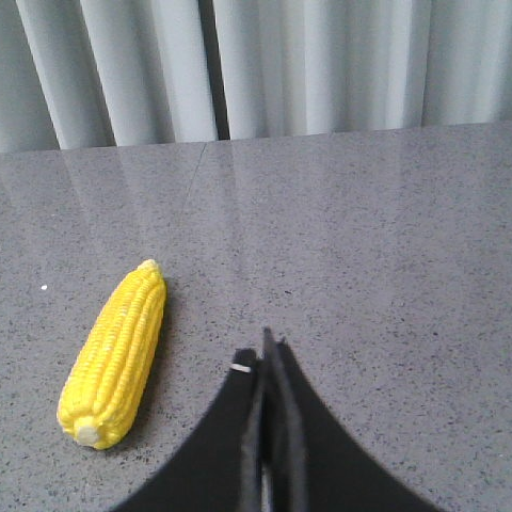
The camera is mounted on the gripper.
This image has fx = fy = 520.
the corn at <104, 388> left/right from fingers - left: 9.8cm
Wrist image vertical direction from the tool axis for the corn at <104, 388> - down
depth to the corn at <104, 388> - 32.7cm
